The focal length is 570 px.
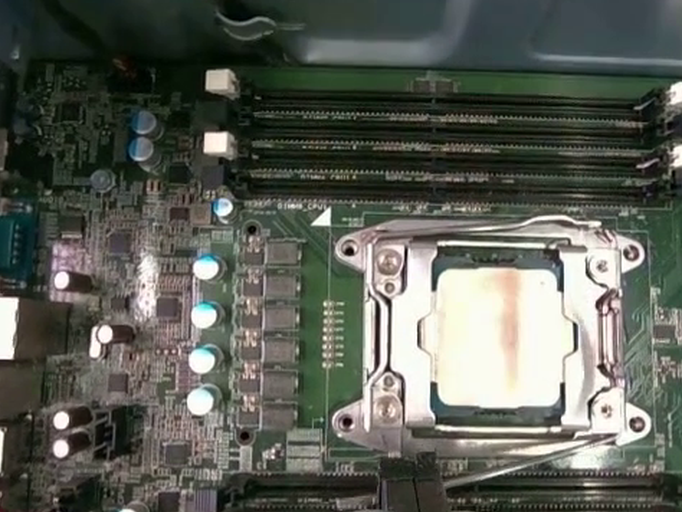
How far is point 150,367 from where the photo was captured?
7.25 inches

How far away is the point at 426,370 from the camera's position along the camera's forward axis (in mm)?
176

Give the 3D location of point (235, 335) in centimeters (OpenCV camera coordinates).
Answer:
(-3.4, 2.6, 18.5)

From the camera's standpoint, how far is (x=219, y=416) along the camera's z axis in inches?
7.17

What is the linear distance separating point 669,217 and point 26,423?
218mm

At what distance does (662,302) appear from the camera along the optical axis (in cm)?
18.4

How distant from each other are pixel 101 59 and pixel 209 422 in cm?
12.6

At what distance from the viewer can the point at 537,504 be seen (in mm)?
174

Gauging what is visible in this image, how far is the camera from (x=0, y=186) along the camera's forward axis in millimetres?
186

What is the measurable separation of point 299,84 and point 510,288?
0.097 m

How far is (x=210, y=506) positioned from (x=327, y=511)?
34 mm

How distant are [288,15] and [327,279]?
8.2cm

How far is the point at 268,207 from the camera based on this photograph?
0.190m

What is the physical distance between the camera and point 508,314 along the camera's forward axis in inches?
6.93

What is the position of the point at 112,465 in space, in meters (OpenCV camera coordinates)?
(-0.071, 0.065, 0.181)

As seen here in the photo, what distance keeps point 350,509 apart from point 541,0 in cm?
15.8

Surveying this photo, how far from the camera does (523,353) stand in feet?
0.573

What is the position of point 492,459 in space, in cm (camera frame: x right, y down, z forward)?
(4.8, 6.4, 17.6)
